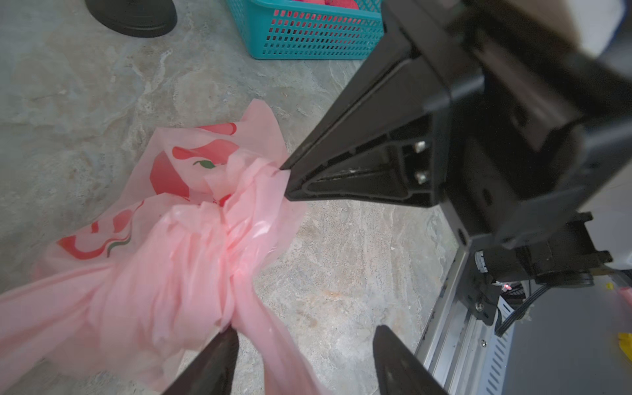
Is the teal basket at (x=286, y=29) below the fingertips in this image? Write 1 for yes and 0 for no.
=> 0.
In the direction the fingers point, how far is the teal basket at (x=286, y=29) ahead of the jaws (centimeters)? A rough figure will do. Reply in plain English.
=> In the gripper's forward direction, the gap from the tips to the teal basket at (x=286, y=29) measures 35 centimeters.
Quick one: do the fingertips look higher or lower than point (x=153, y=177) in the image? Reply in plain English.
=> The fingertips are lower in the image.
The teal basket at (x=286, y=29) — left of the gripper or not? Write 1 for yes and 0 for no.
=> 1
